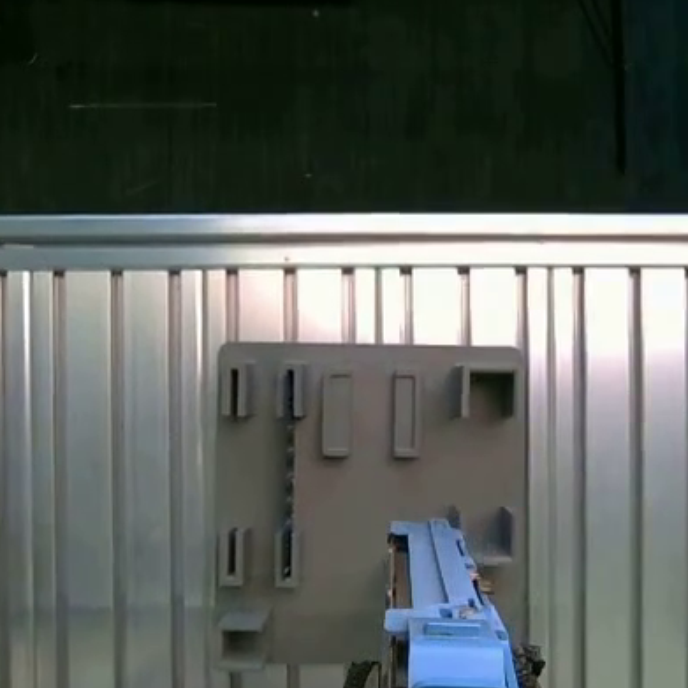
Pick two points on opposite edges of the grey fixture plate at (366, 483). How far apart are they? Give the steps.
Actual size ≈ 20.9 cm
Edges: (217, 503), (526, 503)
Size in pixels = 526 - 217 = 309 px
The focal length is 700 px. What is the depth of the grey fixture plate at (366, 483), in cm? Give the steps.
Depth = focal length · actual size / size in pixels = 700 · 20.9 / 309 = 47.3 cm
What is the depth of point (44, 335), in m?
0.472
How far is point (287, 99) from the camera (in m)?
1.276
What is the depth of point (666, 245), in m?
0.484
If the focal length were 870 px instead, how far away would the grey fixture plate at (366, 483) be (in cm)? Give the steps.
Depth = focal length · actual size / size in pixels = 870 · 20.9 / 309 = 58.8 cm
